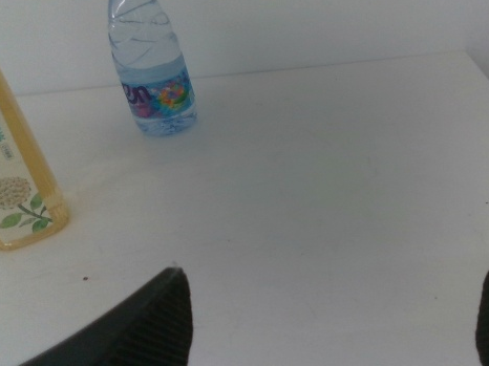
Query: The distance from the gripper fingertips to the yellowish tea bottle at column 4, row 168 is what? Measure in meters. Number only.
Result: 0.313
